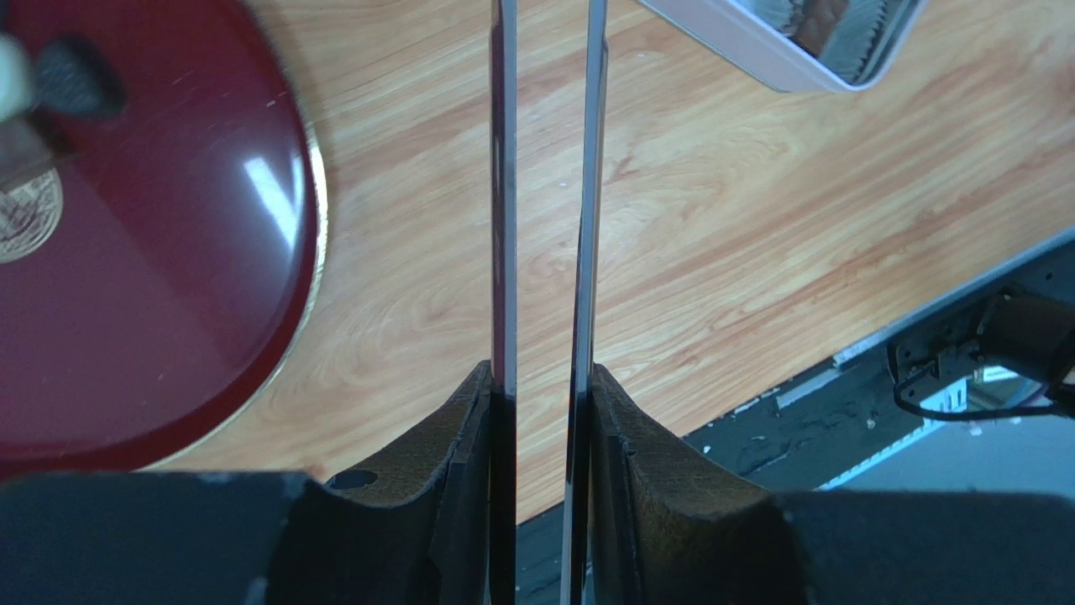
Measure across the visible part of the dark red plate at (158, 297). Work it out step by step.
True span: about 13.0 cm
Edge pixels: (39, 238), (322, 238)
Apparent span = 322 - 39 = 283 px
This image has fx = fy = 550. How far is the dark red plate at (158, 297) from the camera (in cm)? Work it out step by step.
Depth = focal length * true span / apparent span = 550 * 13.0 / 283 = 25.3 cm
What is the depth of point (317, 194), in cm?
26.1
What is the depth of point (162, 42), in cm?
24.0
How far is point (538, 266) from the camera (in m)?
0.33
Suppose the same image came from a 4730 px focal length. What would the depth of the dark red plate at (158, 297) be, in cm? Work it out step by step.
Depth = focal length * true span / apparent span = 4730 * 13.0 / 283 = 217.3 cm
